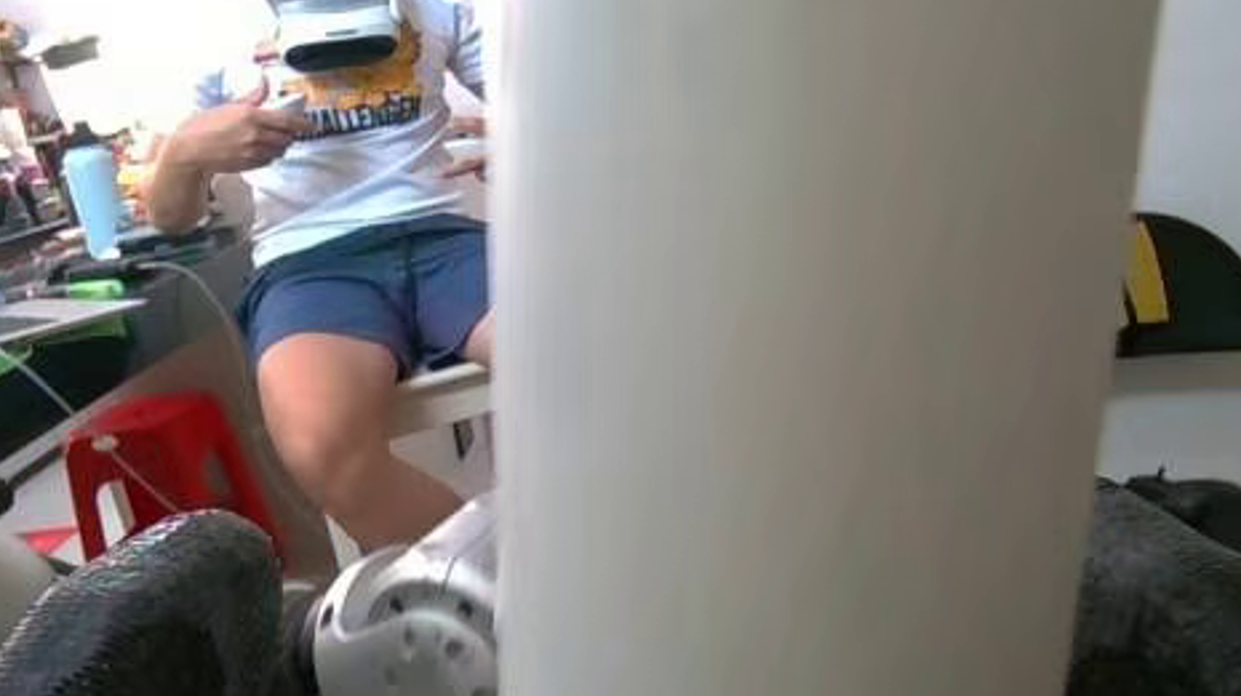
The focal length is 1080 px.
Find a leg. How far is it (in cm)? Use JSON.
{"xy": [834, 433], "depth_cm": 5.8}
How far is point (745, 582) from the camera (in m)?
0.061
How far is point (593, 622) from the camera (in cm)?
6.4
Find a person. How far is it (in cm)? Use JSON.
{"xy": [356, 190], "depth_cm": 117.5}
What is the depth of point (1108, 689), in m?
0.077
